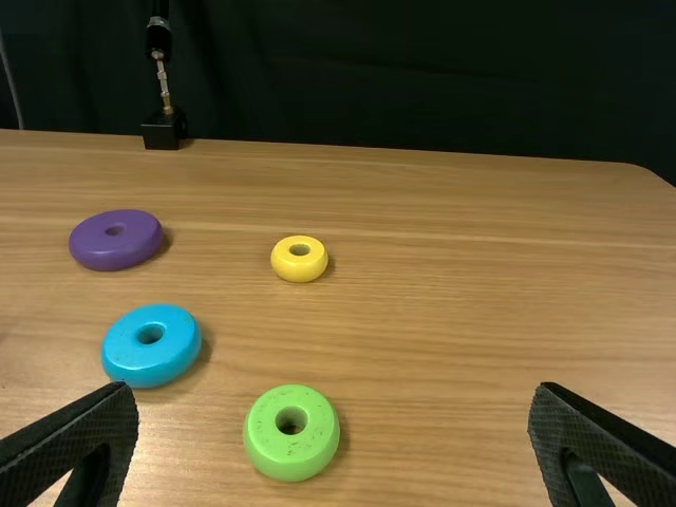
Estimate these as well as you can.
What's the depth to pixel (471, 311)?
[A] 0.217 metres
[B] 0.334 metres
[B] 0.334 metres
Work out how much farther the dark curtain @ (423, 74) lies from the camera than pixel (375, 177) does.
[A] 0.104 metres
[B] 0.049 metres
[A] 0.104 metres
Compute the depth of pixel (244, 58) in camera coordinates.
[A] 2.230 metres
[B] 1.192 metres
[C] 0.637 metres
[C] 0.637 metres
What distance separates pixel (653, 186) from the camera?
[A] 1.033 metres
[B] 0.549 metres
[B] 0.549 metres
